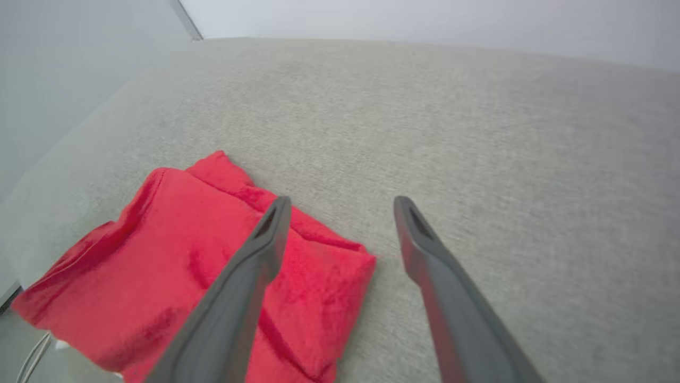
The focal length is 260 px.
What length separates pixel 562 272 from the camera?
14.6cm

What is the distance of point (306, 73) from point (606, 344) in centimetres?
36.4

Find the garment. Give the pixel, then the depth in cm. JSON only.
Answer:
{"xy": [160, 250], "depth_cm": 19.1}

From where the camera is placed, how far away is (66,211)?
11.22 inches

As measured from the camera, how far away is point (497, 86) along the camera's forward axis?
253mm

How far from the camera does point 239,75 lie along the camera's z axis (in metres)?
0.38

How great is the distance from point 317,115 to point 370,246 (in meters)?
0.16

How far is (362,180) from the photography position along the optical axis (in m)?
0.21

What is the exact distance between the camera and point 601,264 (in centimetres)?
14.4

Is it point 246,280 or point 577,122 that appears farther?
point 577,122

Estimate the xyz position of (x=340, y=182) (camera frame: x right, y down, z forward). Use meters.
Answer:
(0.001, -0.006, 0.218)

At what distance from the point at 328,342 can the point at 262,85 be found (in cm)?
31.4

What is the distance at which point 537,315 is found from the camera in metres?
0.14

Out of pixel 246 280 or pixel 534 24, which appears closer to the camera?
pixel 246 280

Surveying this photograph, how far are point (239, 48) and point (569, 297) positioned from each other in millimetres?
544

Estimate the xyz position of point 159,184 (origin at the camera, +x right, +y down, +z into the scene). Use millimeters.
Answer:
(-159, -4, 227)

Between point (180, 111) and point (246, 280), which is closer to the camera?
point (246, 280)

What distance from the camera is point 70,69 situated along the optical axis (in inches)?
25.12
